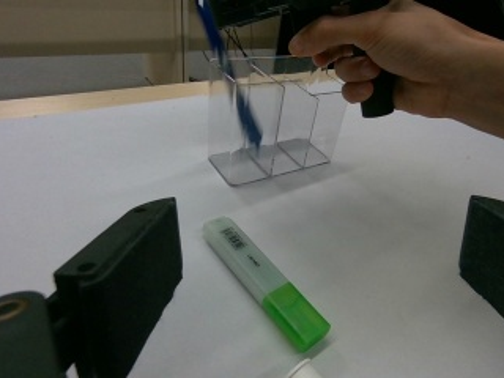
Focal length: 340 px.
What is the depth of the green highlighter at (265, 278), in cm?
22.3
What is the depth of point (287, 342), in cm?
21.1
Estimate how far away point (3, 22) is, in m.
1.261
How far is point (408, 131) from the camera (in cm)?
49.8
